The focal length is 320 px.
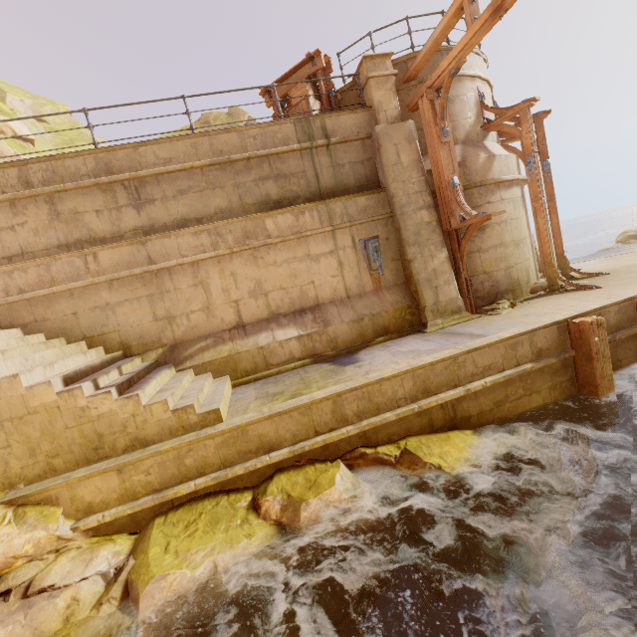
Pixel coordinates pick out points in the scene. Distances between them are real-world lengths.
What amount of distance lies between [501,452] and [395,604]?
2917mm

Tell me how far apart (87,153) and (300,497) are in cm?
826

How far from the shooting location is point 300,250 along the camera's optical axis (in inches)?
313

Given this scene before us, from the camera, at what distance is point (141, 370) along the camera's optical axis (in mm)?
6195

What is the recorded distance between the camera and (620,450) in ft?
19.0

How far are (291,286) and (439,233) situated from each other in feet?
13.3

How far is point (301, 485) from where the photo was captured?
501cm

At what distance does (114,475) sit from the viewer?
4.77m

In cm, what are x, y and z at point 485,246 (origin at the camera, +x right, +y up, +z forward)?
(451, 195, 862)

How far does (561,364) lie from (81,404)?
8552 mm

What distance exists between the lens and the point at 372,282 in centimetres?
838

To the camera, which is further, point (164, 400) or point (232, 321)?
point (232, 321)

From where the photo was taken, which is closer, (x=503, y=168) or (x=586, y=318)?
(x=586, y=318)

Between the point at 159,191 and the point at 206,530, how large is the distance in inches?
273

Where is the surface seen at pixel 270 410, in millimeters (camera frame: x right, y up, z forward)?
(-793, -1512, 5230)

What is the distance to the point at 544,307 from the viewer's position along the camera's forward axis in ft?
24.5

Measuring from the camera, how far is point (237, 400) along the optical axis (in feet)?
20.7

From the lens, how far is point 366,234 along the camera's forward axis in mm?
8273

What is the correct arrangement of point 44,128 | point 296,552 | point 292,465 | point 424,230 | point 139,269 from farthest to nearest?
point 44,128
point 424,230
point 139,269
point 292,465
point 296,552

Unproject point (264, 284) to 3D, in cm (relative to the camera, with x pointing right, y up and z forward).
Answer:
(-133, 84, 781)

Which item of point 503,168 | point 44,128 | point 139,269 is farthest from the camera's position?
point 44,128

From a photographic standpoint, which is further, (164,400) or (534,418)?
(534,418)

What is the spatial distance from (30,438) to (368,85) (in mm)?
10092
